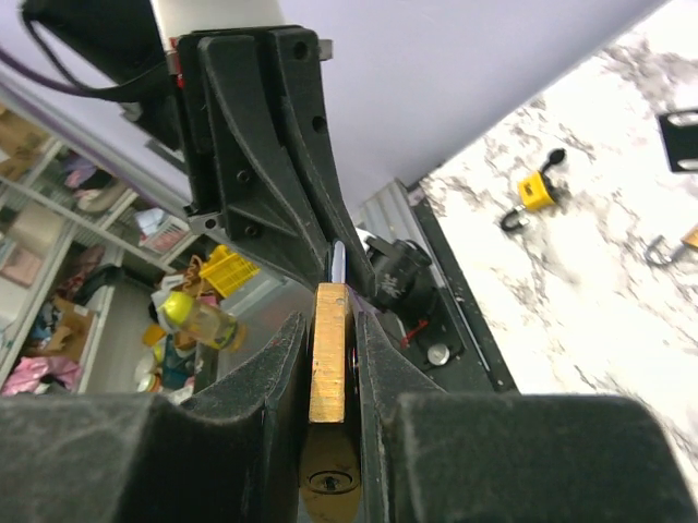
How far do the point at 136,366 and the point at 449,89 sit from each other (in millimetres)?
2483

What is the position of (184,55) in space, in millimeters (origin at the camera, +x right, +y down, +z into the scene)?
(-68, -85, 173)

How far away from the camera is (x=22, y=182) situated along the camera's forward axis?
6.525ft

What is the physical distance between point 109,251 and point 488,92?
2.475m

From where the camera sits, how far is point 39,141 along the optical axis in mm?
1892

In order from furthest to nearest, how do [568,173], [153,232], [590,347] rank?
[153,232], [568,173], [590,347]

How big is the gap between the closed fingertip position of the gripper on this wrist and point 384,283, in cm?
37.2

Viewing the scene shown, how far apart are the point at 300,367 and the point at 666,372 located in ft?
1.437

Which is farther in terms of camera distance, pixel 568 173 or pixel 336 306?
pixel 568 173

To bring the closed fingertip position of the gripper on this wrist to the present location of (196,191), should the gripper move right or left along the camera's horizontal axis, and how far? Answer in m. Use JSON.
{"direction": "left", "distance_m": 0.072}

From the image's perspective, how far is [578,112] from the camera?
61.9 centimetres

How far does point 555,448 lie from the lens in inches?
1.26

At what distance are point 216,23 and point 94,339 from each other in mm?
2217

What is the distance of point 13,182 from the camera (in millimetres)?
1977

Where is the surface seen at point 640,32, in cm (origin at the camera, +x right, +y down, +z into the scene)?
(42.2, -33.9, 61.9)

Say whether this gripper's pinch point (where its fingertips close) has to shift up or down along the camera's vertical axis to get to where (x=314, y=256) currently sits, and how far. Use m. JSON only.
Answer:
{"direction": "up", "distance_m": 0.023}

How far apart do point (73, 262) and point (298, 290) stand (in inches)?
88.00

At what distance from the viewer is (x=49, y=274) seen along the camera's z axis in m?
2.046

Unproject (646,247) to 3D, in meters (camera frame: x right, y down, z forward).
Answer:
(0.324, -0.018, 0.467)

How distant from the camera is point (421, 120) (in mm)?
739

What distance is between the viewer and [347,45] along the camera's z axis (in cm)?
63.4

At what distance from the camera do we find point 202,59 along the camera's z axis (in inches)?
6.73

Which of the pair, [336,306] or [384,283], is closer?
[336,306]

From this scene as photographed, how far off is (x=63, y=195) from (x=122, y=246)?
37.8cm

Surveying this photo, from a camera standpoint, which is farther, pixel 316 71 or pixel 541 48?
pixel 541 48

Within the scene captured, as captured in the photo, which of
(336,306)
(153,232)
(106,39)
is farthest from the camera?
(153,232)

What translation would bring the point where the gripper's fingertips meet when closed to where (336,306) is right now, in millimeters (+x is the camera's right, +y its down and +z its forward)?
(1, -7, -20)
